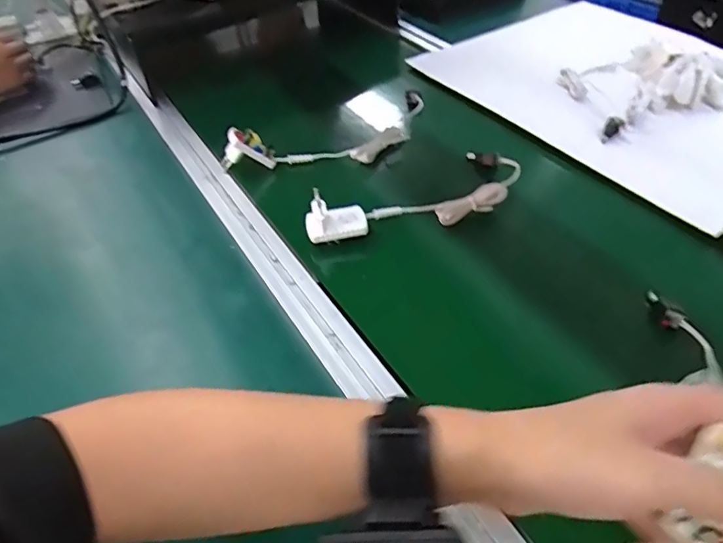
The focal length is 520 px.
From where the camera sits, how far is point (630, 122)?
0.67 meters

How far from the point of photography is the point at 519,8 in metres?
1.05

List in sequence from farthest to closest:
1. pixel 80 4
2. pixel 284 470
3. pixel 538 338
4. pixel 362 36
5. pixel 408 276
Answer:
1. pixel 362 36
2. pixel 80 4
3. pixel 538 338
4. pixel 408 276
5. pixel 284 470

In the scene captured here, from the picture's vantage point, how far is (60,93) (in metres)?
0.78

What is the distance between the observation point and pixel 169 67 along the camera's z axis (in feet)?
3.22

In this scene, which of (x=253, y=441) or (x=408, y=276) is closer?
(x=253, y=441)

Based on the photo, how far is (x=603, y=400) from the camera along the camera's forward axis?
250 mm

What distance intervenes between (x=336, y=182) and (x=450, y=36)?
1.612 ft

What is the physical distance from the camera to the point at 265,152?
63.3 cm

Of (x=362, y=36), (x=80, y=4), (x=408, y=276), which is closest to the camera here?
(x=408, y=276)

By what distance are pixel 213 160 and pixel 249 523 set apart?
0.50m

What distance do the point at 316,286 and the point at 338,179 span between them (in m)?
0.20

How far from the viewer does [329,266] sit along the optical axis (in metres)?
0.56

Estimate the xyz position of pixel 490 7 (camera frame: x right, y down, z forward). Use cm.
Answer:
(25.1, -51.5, 100.6)

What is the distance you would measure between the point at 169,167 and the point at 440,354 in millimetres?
403

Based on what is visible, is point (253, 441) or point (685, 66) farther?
point (685, 66)

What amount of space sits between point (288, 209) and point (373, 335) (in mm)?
199

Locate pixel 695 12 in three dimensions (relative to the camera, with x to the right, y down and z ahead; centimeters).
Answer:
(149.5, -116.1, 231.0)

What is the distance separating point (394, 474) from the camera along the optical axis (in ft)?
0.82

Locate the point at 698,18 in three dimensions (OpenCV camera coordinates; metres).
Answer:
(1.514, -1.134, 2.316)

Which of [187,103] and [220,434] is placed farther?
[187,103]

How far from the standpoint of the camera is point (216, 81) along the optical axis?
0.86 m

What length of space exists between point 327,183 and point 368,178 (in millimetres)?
52
